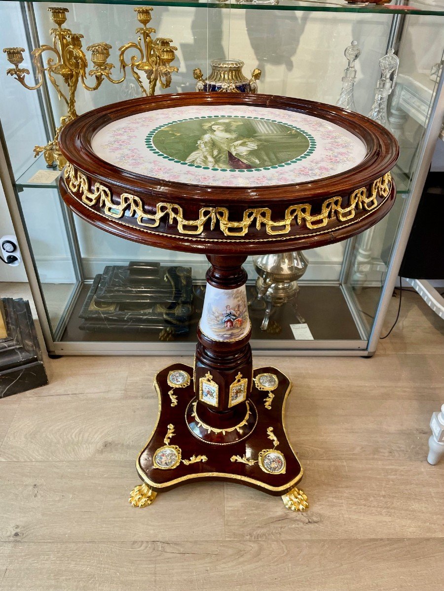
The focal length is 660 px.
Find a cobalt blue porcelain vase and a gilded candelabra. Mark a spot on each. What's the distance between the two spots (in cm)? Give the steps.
Cobalt blue porcelain vase: at (227, 78), depth: about 156.2 cm
Gilded candelabra: at (101, 69), depth: about 149.2 cm
Gap in the image plane: about 28.5 cm
Depth gap = 156.2 - 149.2 = 7.0 cm
Total distance = sqrt(gap in the image plane^2 + depth gap^2) = sqrt(28.5^2 + 7.0^2) = 29.3 cm
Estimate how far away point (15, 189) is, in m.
1.579
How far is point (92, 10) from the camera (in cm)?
157.9
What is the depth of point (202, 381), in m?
1.466
